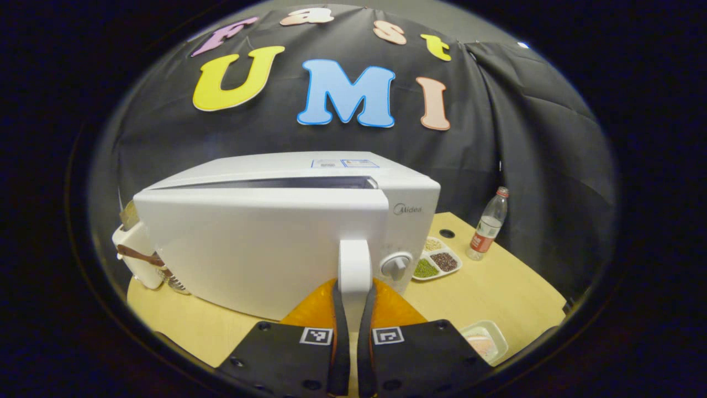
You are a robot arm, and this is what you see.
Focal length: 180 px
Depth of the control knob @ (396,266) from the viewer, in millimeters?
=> 200 mm.
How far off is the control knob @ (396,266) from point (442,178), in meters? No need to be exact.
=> 0.62 m.
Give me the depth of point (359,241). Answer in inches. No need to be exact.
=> 5 in.
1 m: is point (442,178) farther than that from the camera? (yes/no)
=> No.
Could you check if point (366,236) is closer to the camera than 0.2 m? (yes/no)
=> Yes.
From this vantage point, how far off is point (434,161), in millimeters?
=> 656 mm.
